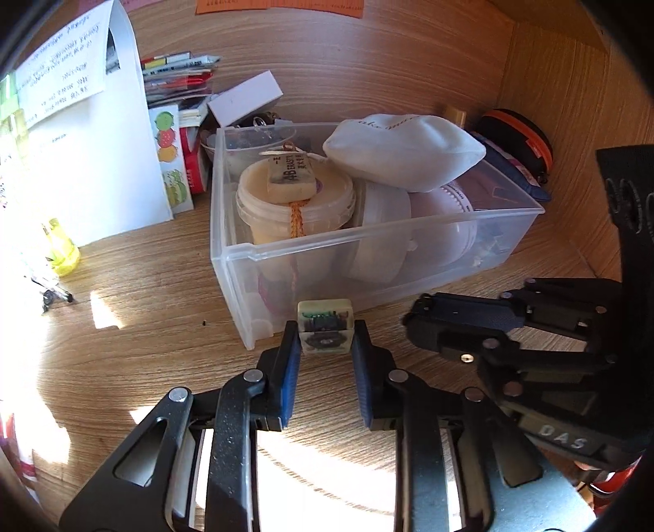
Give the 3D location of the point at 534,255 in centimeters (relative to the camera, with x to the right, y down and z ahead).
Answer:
(25.3, -1.1, 22.9)

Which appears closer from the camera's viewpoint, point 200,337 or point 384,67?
point 200,337

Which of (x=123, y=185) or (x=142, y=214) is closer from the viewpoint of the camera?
(x=123, y=185)

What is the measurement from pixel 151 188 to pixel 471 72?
503 millimetres

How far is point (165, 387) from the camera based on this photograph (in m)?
0.112

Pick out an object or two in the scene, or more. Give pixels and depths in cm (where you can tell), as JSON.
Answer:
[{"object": "clear plastic bin", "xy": [368, 241]}, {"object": "small cream rectangular eraser", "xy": [325, 331], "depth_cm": 11.2}]

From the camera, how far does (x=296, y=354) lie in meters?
0.103

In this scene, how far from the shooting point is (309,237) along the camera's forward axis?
9.5 cm

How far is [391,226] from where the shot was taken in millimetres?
106

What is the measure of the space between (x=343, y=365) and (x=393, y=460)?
2.50 inches

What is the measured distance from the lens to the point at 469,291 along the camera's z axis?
184 millimetres

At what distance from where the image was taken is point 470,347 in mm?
97

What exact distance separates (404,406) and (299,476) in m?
0.076

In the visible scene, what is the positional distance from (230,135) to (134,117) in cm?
9.0

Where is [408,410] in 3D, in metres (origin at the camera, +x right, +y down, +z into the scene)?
(0.024, 0.042, 0.062)

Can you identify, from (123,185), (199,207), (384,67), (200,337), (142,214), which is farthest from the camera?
(384,67)

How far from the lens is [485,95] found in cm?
32.4

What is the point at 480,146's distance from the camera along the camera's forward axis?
0.121 m
